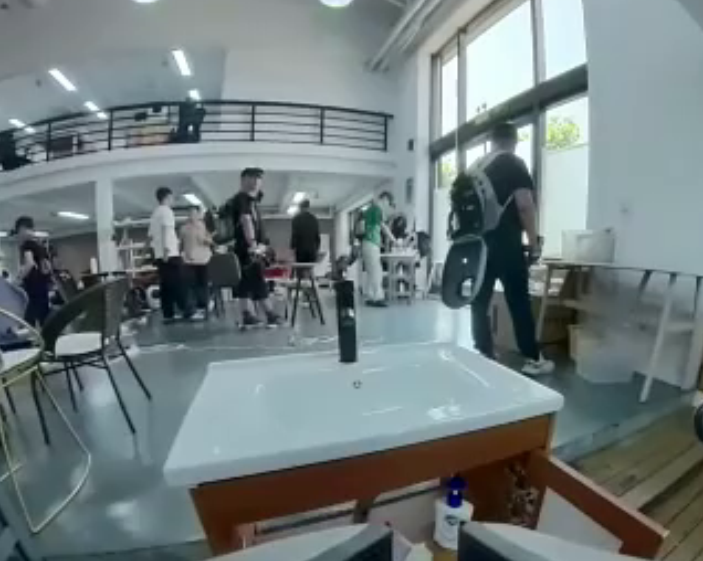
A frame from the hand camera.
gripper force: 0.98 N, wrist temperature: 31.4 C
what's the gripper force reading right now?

0.98 N

How far away from the viewer does the surface at column 591, row 270 sit, in m?

Around 2.17 m.

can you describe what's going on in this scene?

a white sink on a wooden cabinet sits in the foreground of a big, bright indoor space, with one cabinet door hanging open. several people are standing around behind it, some wearing backpacks. there are chairs on the left, tall windows on the right and an upper level with a railing at the back.

am i right that the surface at column 268, row 87 is further from camera than the small blue-capped bottle seen at column 456, row 511

Yes.

Which of the surface at column 516, row 383 and the surface at column 438, row 111 is at the front, depth-wise?

The surface at column 516, row 383.

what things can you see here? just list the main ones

sink, faucet, cabinet, bottle, chairs, people, backpack, windows, railing

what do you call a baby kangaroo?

a joey

